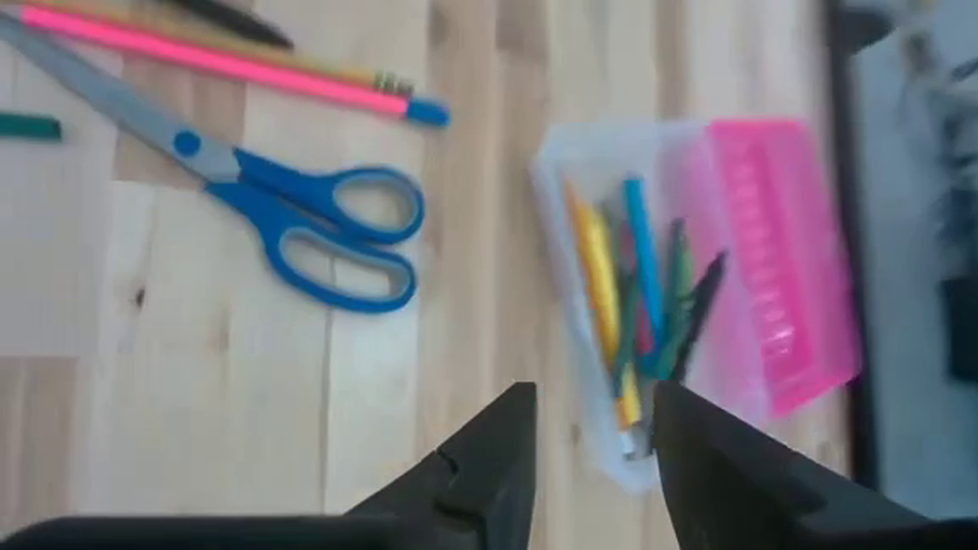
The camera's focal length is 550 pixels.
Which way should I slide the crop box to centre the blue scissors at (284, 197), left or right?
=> left
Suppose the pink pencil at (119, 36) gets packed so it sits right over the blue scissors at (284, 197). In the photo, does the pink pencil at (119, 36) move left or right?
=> right
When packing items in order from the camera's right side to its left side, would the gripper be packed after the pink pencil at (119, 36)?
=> no
